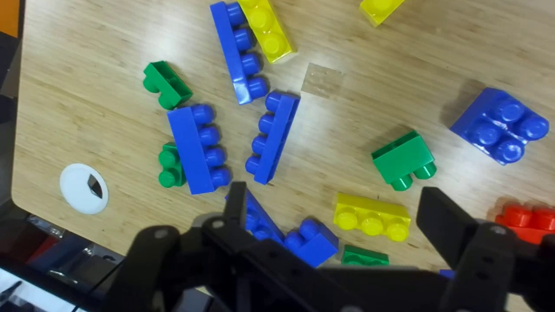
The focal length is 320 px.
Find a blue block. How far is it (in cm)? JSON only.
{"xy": [497, 125], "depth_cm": 35.4}
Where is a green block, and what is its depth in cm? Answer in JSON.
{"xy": [403, 158], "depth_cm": 39.6}
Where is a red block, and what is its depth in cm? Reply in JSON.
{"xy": [530, 223], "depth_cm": 40.9}
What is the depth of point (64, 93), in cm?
50.8
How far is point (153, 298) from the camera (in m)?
0.08
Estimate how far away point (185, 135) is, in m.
0.46
